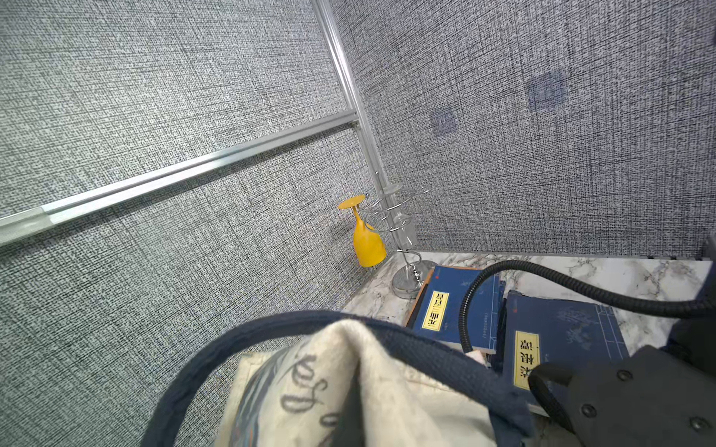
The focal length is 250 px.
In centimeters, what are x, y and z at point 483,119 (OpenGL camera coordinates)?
(29.7, 25.4, -62.6)

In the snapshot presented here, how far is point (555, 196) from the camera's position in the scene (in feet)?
1.951

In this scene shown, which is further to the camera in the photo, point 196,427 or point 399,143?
point 399,143

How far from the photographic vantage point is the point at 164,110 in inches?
19.16

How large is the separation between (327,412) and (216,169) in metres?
0.600

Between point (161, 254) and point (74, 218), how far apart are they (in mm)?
127

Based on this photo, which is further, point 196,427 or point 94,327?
point 196,427

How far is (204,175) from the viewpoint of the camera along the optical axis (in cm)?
53.5

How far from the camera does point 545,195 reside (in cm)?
60.6

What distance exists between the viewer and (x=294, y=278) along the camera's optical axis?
2.240 feet

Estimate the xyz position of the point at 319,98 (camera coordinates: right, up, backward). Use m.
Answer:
(-0.139, 0.373, -0.769)

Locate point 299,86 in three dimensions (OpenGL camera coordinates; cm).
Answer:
(-18.7, 38.1, -71.7)

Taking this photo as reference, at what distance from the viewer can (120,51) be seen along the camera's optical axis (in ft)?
1.454

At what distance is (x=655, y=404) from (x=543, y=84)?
0.593 m

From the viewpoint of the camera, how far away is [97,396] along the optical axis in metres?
0.408

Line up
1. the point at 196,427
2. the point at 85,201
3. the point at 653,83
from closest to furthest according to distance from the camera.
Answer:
the point at 85,201
the point at 653,83
the point at 196,427

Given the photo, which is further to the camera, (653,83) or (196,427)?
(196,427)

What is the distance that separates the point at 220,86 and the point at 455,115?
577 millimetres

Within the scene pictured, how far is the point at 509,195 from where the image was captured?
0.659m

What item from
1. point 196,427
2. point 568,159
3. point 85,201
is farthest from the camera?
point 568,159

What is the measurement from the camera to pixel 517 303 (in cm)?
44.6

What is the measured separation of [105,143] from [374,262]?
22.60 inches

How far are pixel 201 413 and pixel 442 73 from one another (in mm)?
913
